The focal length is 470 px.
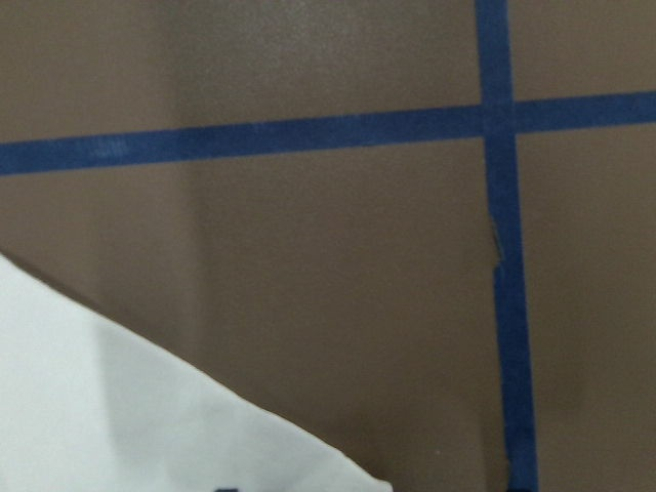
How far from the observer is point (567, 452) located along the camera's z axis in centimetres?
15.4

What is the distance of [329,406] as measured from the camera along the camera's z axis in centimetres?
15.3

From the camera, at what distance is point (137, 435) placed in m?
0.15

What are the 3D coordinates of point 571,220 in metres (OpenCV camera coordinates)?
(0.077, -0.008, 0.152)

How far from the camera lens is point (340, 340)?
5.98 inches

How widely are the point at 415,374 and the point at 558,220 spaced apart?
0.07 meters

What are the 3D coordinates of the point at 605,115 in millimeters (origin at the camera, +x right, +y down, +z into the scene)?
(88, -41, 151)

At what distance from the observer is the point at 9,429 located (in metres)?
0.15

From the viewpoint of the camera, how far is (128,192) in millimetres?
150

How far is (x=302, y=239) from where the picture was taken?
0.494 feet

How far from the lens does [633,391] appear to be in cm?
15.4

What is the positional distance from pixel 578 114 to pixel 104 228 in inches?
6.10

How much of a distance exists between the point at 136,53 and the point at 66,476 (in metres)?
0.13

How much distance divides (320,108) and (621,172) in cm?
9.8

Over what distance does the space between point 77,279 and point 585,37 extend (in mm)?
179

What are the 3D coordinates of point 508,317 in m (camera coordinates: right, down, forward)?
(0.057, 0.023, 0.152)

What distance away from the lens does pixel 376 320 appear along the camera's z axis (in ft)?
0.50

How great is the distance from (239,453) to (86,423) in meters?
0.05
